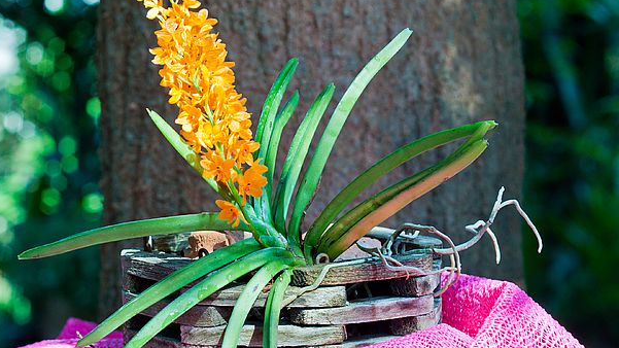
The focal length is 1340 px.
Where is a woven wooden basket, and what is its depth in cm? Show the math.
Position in the image: (301, 322)
Endpoints: (128, 338), (434, 298)
Apparent size = √((434 - 128)² + (338 - 298)²) = 309 px
Actual size ≈ 21.3 cm
Distance from the camera = focal length × actual size / apparent size = 1340 × 21.3 / 309 = 92.4 cm
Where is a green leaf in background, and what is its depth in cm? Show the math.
Position in the image: (387, 168)
Endpoints: (305, 236), (492, 120)
Apparent size = √((492 - 305)² + (236 - 120)²) = 220 px
Actual size ≈ 15.1 cm
Distance from the camera = focal length × actual size / apparent size = 1340 × 15.1 / 220 = 92.0 cm
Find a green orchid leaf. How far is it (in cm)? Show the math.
Position in the image: (129, 233)
Endpoints: (18, 255), (226, 222)
Apparent size = √((226 - 18)² + (255 - 222)²) = 211 px
Actual size ≈ 14.7 cm
Distance from the camera = focal length × actual size / apparent size = 1340 × 14.7 / 211 = 93.4 cm
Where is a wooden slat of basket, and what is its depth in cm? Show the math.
Position in the image: (256, 335)
Endpoints: (182, 337), (343, 335)
Apparent size = √((343 - 182)² + (337 - 335)²) = 161 px
Actual size ≈ 10.9 cm
Distance from the camera = focal length × actual size / apparent size = 1340 × 10.9 / 161 = 90.7 cm
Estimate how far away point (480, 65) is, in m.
1.291
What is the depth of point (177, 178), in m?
1.293
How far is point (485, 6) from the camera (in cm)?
129.2
